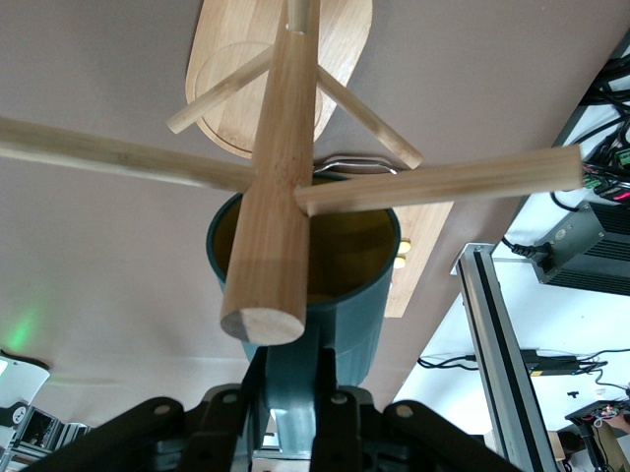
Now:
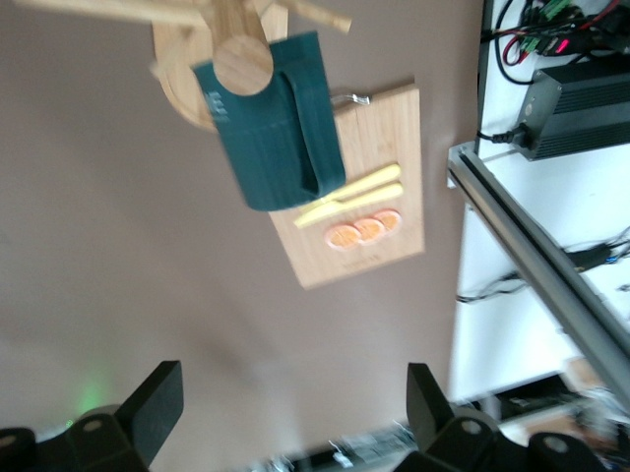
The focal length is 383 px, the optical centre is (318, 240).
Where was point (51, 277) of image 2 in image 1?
[8, 226]
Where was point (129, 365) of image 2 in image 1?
[70, 321]
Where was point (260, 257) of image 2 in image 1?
hidden
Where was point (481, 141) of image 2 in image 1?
[501, 244]
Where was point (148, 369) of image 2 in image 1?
[89, 329]
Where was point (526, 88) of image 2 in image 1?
[567, 212]
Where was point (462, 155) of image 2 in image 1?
[476, 252]
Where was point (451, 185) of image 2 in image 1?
[453, 273]
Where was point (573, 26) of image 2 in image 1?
out of view
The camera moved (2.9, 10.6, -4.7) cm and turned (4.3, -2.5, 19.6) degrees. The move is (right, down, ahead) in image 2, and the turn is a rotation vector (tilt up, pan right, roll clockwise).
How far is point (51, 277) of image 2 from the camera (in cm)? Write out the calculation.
In image 1: (8, 226)
Lens distortion: small
Corrected for the turn = (8, 226) rotated by (-4.3, 2.5, -19.6) degrees = (49, 354)
Shift in y = 354 - 277 = 77 px
Pixels from centre = 354 - 240 = 114 px
Depth = (focal length × move down - pixels from centre × move ahead) / shift = (383 × 10.6 - 114 × (-4.7)) / 77 = (4059.8 - (-535.8)) / 77 = 4595.6 / 77 = 59.7 cm
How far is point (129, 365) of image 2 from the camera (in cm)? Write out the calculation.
In image 1: (70, 321)
Lens distortion: small
Corrected for the turn = (70, 321) rotated by (-4.3, 2.5, -19.6) degrees = (133, 425)
Shift in y = 425 - 365 = 60 px
Pixels from centre = 425 - 240 = 185 px
Depth = (focal length × move down - pixels from centre × move ahead) / shift = (383 × 10.6 - 185 × (-4.7)) / 60 = (4059.8 - (-869.5)) / 60 = 4929.3 / 60 = 82.2 cm
